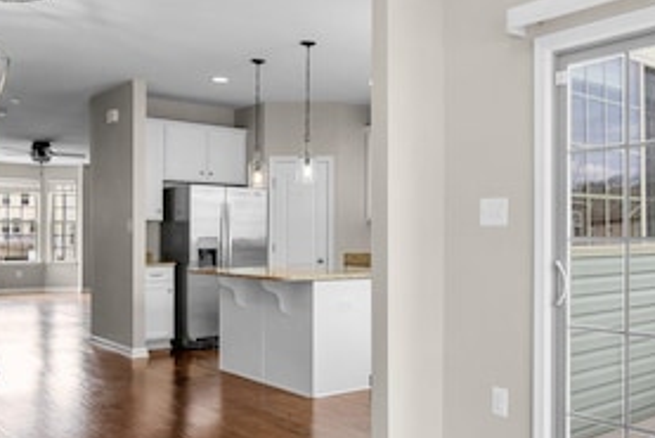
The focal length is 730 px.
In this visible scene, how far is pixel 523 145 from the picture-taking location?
10.1 feet

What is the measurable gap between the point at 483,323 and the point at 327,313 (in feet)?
7.22

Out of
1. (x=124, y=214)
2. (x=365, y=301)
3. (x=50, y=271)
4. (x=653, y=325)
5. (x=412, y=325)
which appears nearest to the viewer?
(x=653, y=325)

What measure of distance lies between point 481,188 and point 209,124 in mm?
5920

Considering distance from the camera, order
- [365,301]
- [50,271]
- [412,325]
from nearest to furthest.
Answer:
1. [412,325]
2. [365,301]
3. [50,271]

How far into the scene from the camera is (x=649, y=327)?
2.68m

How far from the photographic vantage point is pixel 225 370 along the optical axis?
249 inches

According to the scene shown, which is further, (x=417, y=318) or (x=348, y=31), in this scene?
(x=348, y=31)

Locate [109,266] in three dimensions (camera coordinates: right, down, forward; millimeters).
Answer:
(-2262, 517, 7990)

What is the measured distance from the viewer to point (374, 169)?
338cm

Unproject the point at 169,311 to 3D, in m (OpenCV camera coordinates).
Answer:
(-1.64, 0.99, 7.89)

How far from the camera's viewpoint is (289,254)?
28.0ft

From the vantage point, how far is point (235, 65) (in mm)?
6784

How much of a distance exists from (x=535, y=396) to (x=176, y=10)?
11.8 feet

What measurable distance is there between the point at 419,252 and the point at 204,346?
5.07 metres

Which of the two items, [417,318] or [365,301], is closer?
[417,318]

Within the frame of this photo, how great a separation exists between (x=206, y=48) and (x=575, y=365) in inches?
170

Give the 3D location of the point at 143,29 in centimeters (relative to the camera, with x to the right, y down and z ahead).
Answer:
(-133, -139, 563)

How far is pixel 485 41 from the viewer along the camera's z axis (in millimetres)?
3269

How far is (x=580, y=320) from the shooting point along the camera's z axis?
292 centimetres

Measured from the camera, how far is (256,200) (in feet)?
27.5

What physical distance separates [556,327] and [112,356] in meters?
5.51

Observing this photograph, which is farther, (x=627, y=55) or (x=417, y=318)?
(x=417, y=318)
